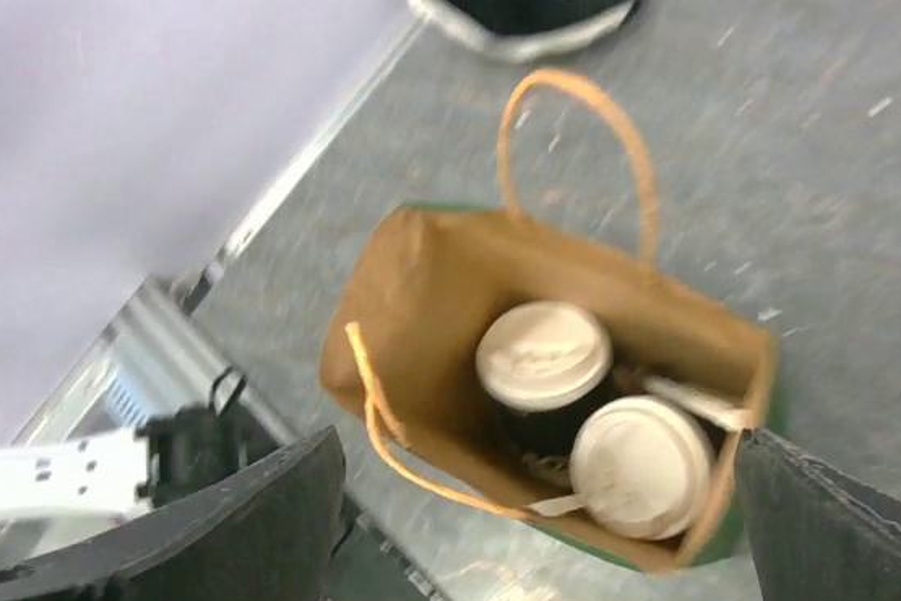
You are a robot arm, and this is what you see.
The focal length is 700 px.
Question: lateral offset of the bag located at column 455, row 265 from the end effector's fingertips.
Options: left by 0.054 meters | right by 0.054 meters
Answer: left by 0.054 meters

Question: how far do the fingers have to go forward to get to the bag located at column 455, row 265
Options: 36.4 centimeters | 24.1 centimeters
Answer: 24.1 centimeters

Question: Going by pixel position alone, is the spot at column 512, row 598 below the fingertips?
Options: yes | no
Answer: yes

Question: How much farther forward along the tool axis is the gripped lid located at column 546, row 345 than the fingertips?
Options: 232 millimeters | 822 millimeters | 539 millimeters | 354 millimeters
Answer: 232 millimeters

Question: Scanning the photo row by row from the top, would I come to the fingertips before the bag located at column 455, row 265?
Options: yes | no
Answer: no

